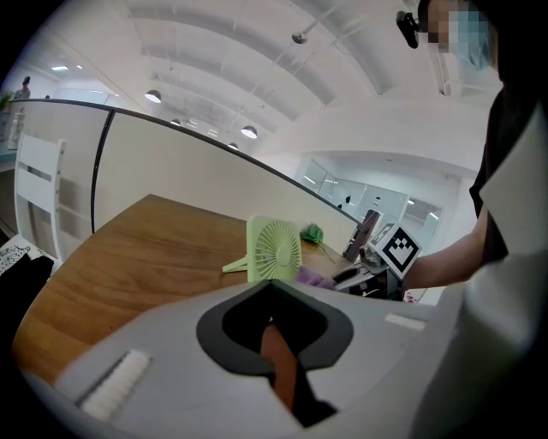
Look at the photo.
- How far is pixel (224, 279) from where the picture was taken (feet)?
= 0.7
- Along the viewing direction, how far away is pixel (271, 223) (feet)?
= 0.7
- Which is closer to the camera if you compare pixel (331, 125) and pixel (253, 123)?
= pixel (331, 125)
- Which is more close to camera, pixel (378, 132) or pixel (345, 192)?
= pixel (378, 132)
- I need the actual distance from pixel (331, 125) to pixel (378, 132), not the on-screen one. Answer in feet.
= 4.1
- Tell me the distance from the camera to pixel (209, 268). Answer in feet.
= 0.7
